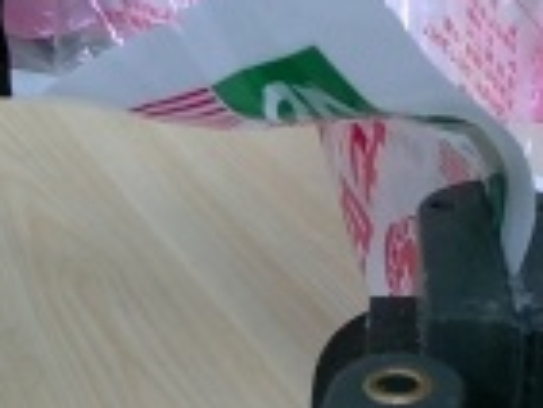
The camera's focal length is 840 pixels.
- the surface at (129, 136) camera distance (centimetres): 42
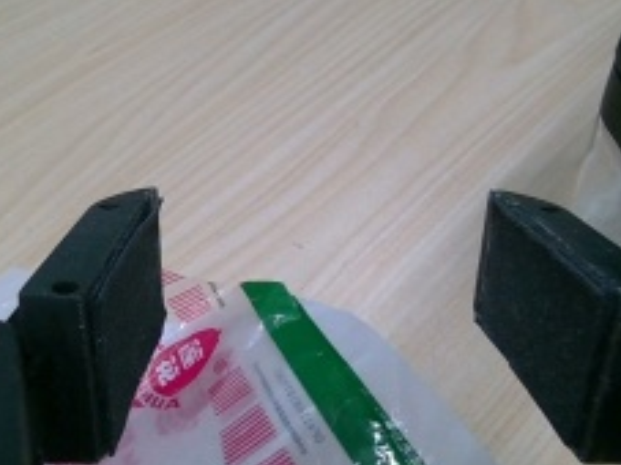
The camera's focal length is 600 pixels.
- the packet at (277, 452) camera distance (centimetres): 12
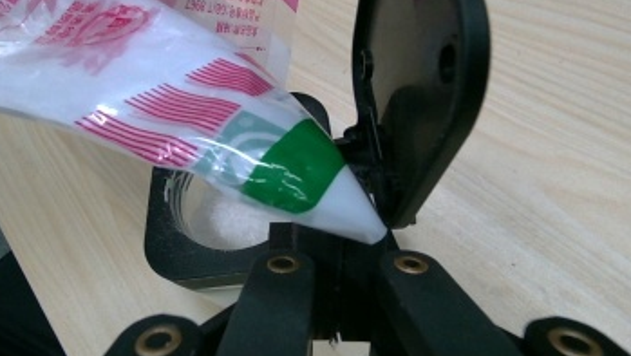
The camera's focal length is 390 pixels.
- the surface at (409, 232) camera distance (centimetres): 21
